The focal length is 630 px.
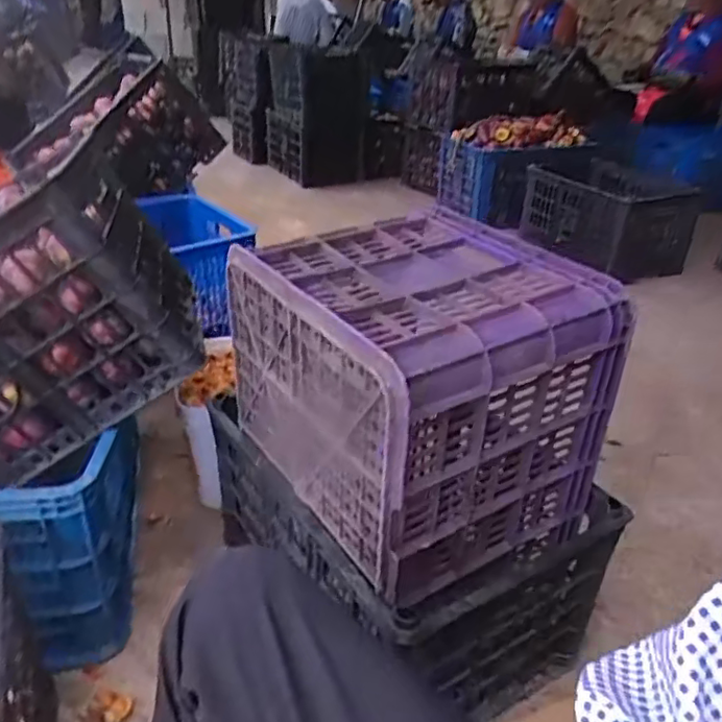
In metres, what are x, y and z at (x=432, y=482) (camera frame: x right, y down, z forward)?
(0.069, 0.117, 0.605)

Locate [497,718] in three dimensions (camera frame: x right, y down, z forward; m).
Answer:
(0.175, 0.458, 0.808)

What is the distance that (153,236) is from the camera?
97.9cm

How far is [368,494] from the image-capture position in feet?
2.000

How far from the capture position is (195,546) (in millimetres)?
1052

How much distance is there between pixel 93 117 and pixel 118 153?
0.167 m

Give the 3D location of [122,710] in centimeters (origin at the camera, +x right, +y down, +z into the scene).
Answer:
(-29.9, 43.7, 79.0)

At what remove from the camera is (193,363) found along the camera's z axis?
0.797 meters

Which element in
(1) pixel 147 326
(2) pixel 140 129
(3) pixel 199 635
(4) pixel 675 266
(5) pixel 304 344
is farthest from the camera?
(4) pixel 675 266

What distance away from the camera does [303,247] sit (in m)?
0.750

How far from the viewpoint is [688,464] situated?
1.254 m

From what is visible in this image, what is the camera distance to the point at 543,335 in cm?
60.2

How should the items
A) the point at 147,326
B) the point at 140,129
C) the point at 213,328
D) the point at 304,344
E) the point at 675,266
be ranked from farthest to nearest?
the point at 675,266, the point at 140,129, the point at 213,328, the point at 147,326, the point at 304,344

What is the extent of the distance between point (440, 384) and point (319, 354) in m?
0.129

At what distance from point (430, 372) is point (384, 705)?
0.840ft

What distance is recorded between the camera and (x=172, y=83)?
163.0cm

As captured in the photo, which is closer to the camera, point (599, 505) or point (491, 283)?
point (491, 283)

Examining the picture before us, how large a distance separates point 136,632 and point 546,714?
0.567 m

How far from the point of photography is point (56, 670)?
32.84 inches

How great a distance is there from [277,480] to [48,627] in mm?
341

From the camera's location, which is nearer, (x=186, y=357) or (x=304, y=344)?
(x=304, y=344)

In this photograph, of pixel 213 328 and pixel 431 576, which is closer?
pixel 431 576

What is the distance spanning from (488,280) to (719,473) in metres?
0.847
